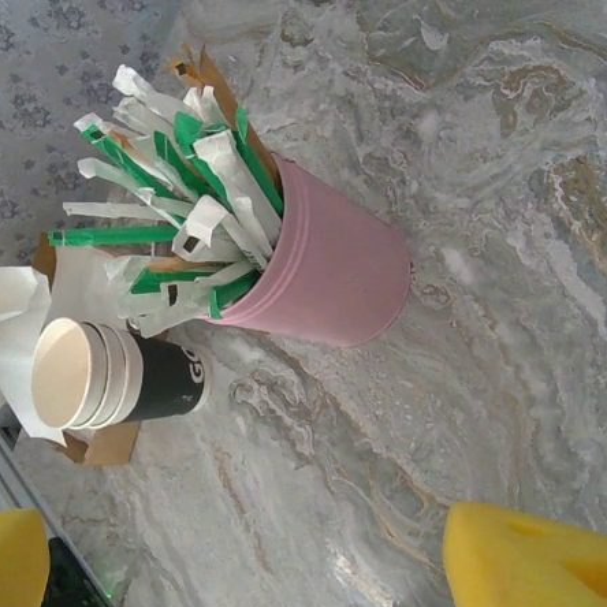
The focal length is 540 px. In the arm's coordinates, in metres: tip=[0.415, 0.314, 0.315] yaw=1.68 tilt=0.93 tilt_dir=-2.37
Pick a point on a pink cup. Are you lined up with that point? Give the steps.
Pink cup: at (332, 280)
Going straight down, the gripper lands at: (559, 473)
Error right in the picture: about -0.087 m
Error up in the picture: about 0.114 m
Picture right, in the arm's axes = (cos(yaw), sin(yaw)) = (cos(1.68), sin(1.68)) = (-0.109, 0.994)
Picture up, in the arm's axes = (-sin(yaw), cos(yaw)) = (-0.994, -0.109)
Move = error right * picture right + error up * picture up = -0.087 * (-0.109, 0.994) + 0.114 * (-0.994, -0.109) = (-0.104, -0.099) m
New position = tip + move = (0.415, 0.314) + (-0.104, -0.099) = (0.311, 0.215) m
Length of the move = sqrt((-0.104)^2 + (-0.099)^2) = 0.144 m
Lined up (within 0.02 m)? 0.144 >= 0.02, so no
